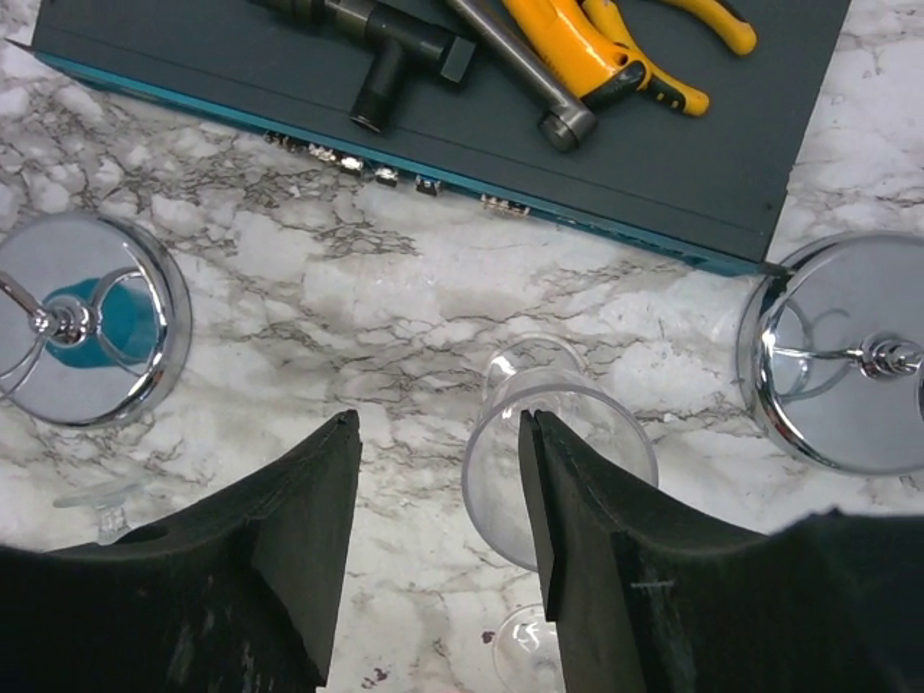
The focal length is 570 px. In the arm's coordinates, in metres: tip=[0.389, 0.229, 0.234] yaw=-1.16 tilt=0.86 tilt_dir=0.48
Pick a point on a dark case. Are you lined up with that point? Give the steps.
Dark case: at (433, 137)
Where the gripper would land if it went straight down: (487, 377)
Offset right in the image ≈ -0.025 m
Offset up in the image ≈ 0.137 m
Image right, in the arm's axes = (cos(yaw), sin(yaw)) = (cos(-1.16), sin(-1.16)) = (0.399, -0.917)
Image up, in the arm's axes = (-sin(yaw), cos(yaw)) = (0.917, 0.399)
Move = offset right × image right + offset up × image up = -0.025 × (0.399, -0.917) + 0.137 × (0.917, 0.399) = (0.116, 0.078) m
Target = tip + move = (0.389, 0.229) + (0.116, 0.078) = (0.505, 0.307) m
Distance to move = √(0.116² + 0.078²) = 0.140 m
Lined up (within 0.02 m)? 0.140 ≥ 0.02, so no
